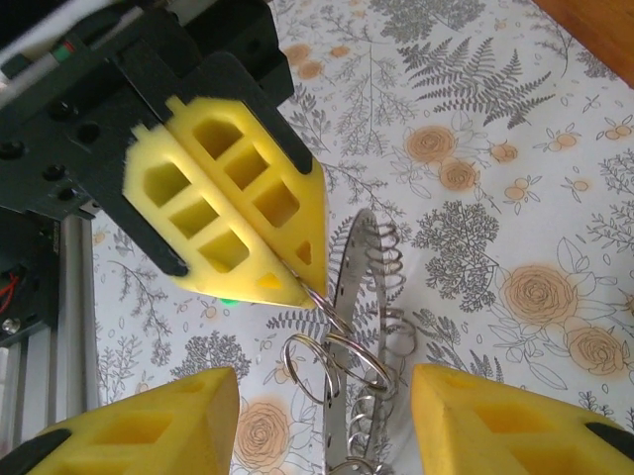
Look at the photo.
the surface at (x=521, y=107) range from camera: 31.5 cm.
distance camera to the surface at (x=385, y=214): 30.0 cm.
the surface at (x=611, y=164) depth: 26.8 cm.
